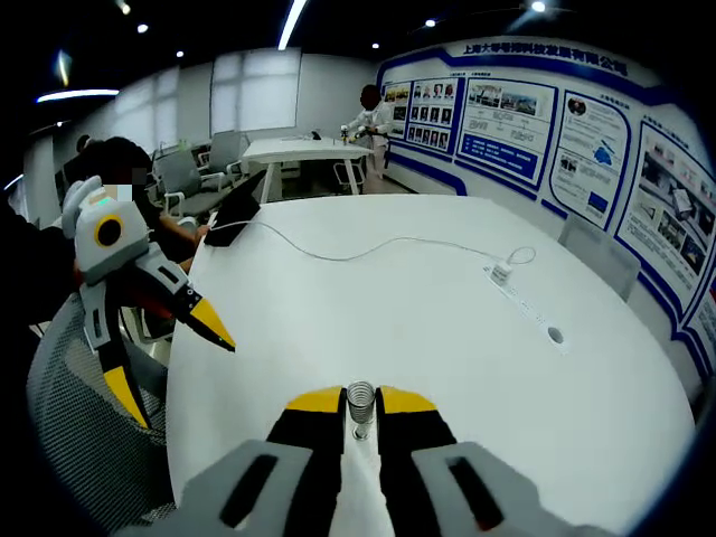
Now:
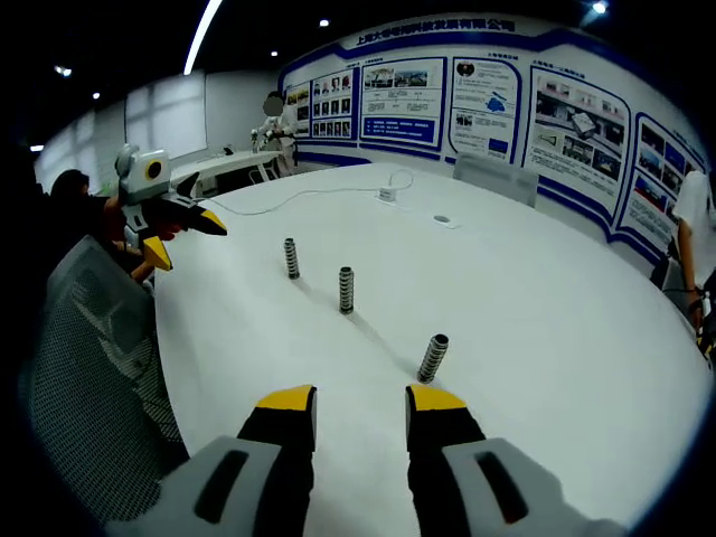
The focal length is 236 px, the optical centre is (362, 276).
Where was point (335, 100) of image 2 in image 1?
[435, 107]
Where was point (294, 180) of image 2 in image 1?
[386, 207]
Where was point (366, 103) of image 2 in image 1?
[468, 118]
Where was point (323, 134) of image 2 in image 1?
[418, 141]
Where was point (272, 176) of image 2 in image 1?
[358, 174]
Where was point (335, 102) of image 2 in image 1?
[435, 109]
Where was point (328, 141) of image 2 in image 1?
[422, 149]
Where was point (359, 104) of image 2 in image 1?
[460, 118]
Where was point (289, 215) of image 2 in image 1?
[372, 281]
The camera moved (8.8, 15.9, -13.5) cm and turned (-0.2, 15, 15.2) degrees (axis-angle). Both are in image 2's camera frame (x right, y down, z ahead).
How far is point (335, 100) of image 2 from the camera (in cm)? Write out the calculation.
Same point in image 1: (435, 107)
Lens distortion: too large to triangulate
Depth ≈ 268.5 cm
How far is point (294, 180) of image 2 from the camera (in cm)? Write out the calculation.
Same point in image 1: (386, 207)
Lens distortion: too large to triangulate
Depth ≈ 83.1 cm
